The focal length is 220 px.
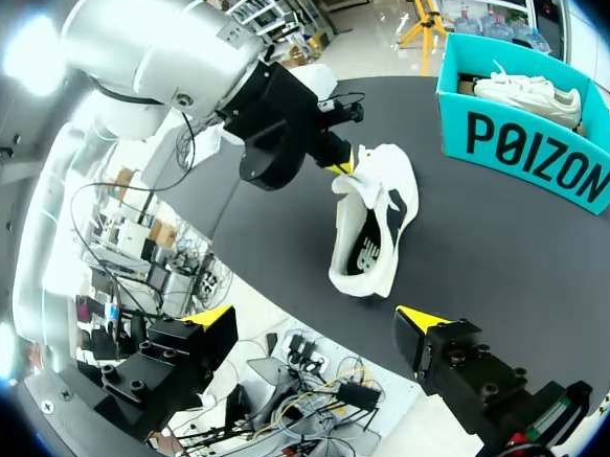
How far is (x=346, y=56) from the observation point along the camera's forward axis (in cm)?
211.1

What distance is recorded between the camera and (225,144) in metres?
0.880

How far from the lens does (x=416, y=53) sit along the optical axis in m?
1.528

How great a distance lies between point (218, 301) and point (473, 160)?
6.073 feet

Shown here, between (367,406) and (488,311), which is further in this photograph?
(367,406)

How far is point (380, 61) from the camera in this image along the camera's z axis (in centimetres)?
175.7

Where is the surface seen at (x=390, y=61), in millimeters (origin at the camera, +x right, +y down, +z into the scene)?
(852, -1737, 1674)

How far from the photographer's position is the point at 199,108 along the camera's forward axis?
145 mm

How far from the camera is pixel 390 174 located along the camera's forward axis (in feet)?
1.129

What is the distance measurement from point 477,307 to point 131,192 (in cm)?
485.0

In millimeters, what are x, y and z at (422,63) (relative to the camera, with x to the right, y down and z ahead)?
(1086, -1594, 1451)

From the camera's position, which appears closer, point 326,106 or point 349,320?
point 326,106

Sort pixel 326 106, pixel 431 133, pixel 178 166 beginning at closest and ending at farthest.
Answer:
pixel 326 106, pixel 431 133, pixel 178 166

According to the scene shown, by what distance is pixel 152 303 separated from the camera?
75.27 inches

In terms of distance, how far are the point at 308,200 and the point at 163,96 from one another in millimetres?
404

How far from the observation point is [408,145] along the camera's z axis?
0.415m

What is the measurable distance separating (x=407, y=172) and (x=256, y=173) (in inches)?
11.09
